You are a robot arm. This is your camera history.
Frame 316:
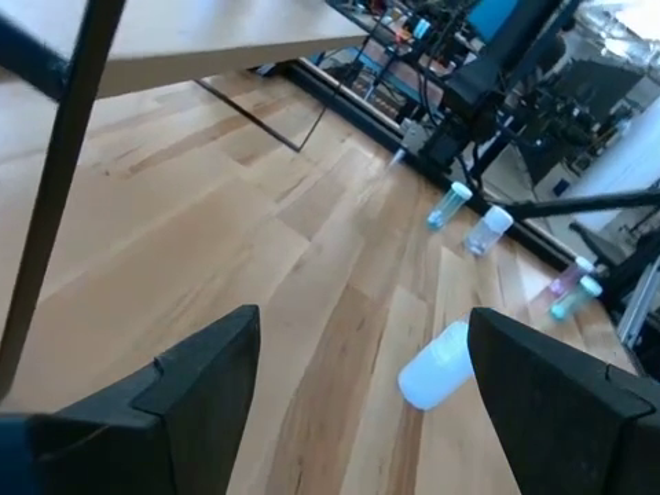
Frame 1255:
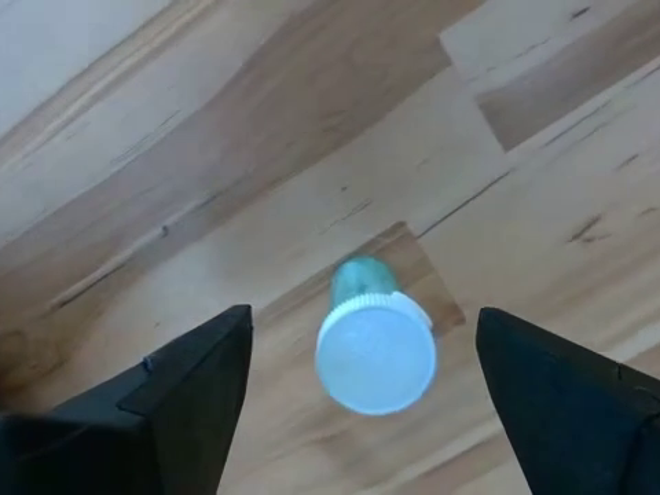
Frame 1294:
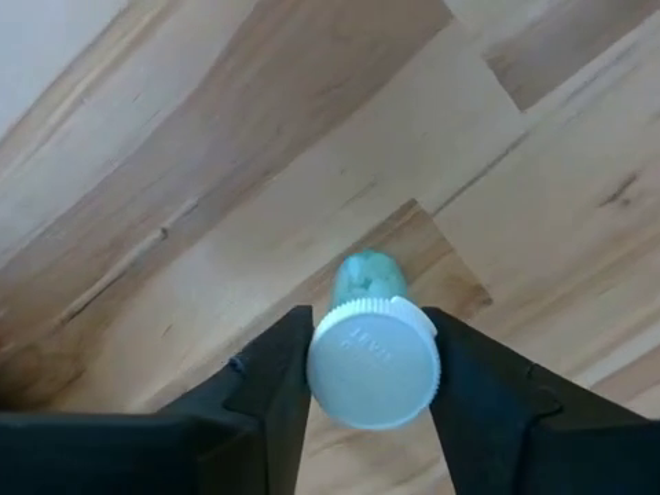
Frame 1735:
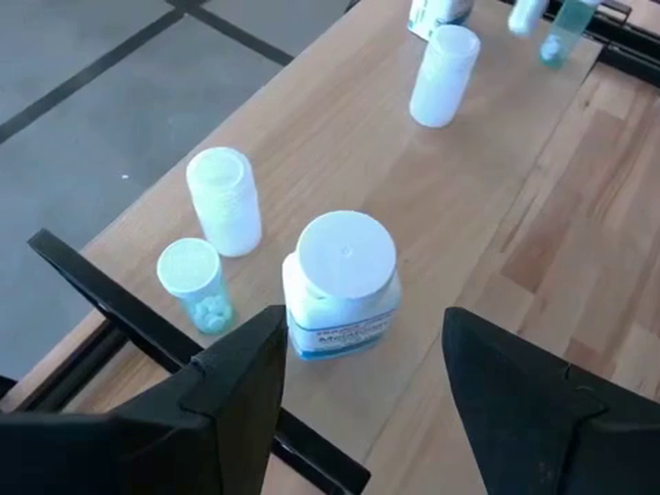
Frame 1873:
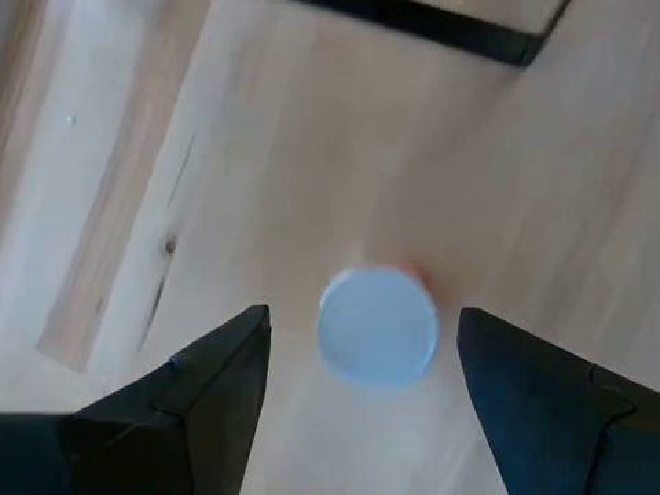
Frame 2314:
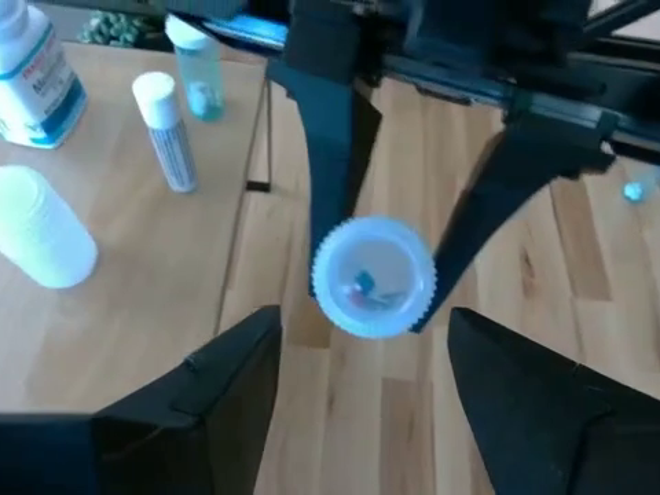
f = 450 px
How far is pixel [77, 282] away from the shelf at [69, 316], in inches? Roughly 0.7 in
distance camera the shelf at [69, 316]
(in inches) Roughly 8.7 in
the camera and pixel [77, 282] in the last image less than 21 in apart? Yes
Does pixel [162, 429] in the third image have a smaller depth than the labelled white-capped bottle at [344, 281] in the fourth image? Yes
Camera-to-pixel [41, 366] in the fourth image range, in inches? Roughly 14.4 in
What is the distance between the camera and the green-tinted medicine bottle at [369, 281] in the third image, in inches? Roughly 4.3 in
